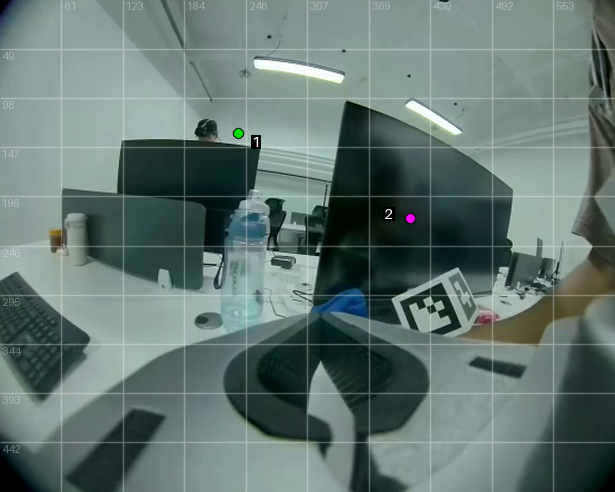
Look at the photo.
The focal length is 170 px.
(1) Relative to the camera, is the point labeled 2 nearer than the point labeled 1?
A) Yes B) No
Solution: A) Yes
